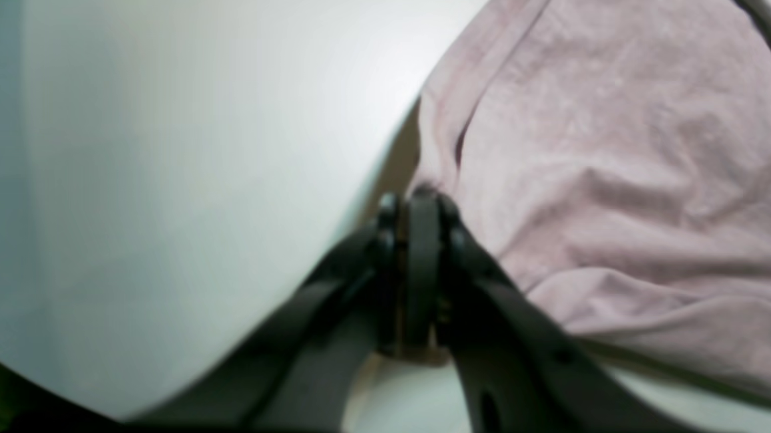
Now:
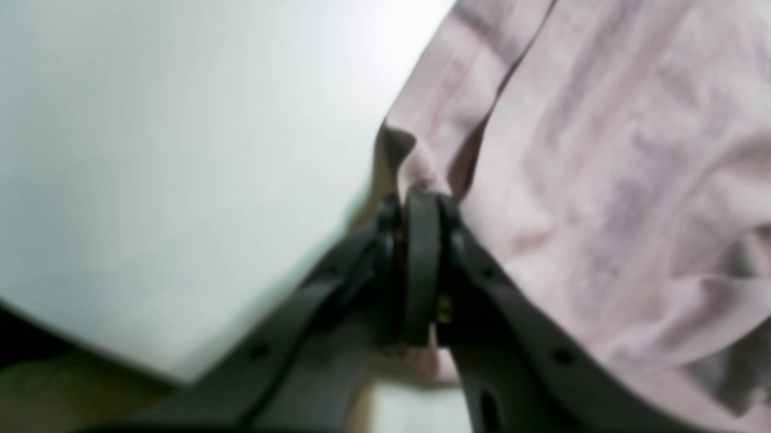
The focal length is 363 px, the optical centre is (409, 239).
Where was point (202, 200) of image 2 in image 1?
hidden
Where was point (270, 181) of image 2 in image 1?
hidden
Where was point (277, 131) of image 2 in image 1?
hidden
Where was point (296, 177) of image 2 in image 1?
hidden
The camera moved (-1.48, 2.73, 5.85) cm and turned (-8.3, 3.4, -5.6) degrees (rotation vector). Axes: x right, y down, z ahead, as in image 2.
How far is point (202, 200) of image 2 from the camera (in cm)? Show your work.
In image 1: hidden, so can't triangulate
Estimated depth ≈ 11.9 cm
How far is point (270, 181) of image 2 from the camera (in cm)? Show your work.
In image 1: hidden, so can't triangulate
Estimated depth ≈ 12.4 cm
